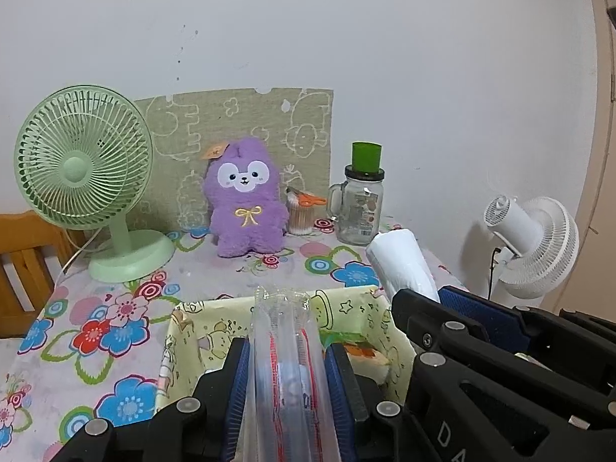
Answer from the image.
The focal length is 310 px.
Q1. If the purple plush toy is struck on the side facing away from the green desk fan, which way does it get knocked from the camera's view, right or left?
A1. left

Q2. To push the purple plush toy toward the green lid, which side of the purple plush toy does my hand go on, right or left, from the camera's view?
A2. left

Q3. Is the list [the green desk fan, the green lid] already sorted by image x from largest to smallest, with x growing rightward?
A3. no

